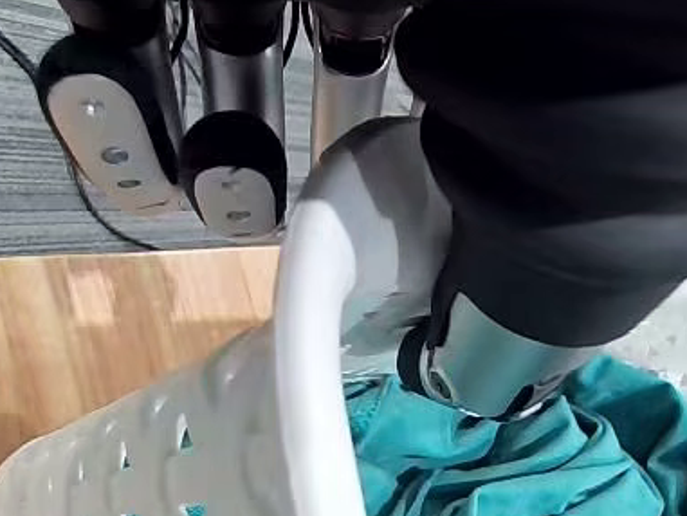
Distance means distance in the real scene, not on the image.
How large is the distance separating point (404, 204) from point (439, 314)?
1.8cm

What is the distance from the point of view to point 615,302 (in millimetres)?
62

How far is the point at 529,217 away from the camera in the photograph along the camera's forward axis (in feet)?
0.18

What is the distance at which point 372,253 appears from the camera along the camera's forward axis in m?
0.08

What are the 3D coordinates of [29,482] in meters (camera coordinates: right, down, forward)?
(-0.077, 0.055, 0.137)

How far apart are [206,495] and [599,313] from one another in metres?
0.06

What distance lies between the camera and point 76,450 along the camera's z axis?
119 mm

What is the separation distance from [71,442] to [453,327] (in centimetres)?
9.3

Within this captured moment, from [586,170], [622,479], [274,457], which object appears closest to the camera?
[586,170]

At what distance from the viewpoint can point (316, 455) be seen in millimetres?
68

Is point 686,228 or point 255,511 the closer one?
point 686,228

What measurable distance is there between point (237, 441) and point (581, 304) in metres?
0.05

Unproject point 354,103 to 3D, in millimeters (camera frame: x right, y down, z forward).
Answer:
(2, -32, 112)

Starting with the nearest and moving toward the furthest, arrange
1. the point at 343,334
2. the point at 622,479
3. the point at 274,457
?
1. the point at 274,457
2. the point at 343,334
3. the point at 622,479

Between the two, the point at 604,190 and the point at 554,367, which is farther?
the point at 554,367

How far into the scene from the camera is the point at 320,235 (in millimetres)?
74

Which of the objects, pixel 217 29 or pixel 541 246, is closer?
pixel 541 246

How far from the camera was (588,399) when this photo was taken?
0.20 meters

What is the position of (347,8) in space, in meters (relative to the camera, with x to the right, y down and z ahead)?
(0.000, -0.033, 0.072)

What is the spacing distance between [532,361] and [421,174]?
3.1 centimetres

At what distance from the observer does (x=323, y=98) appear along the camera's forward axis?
11.5 cm

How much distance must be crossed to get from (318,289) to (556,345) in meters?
0.03

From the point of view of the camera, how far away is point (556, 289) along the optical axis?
6.1 cm
